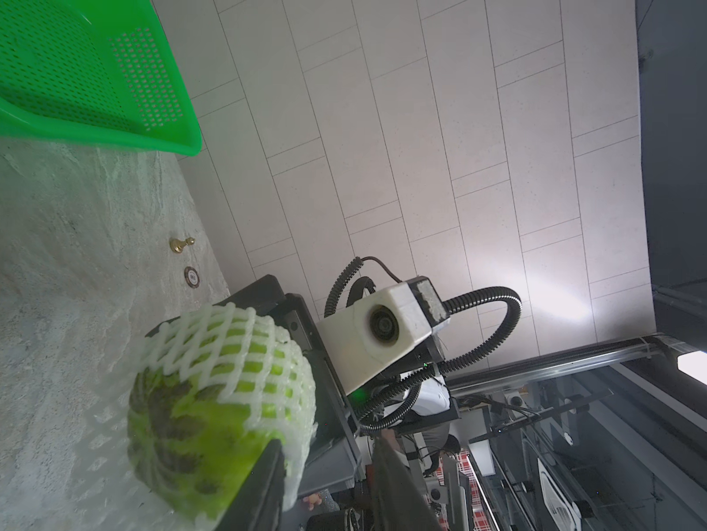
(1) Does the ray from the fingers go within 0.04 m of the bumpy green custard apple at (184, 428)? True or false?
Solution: False
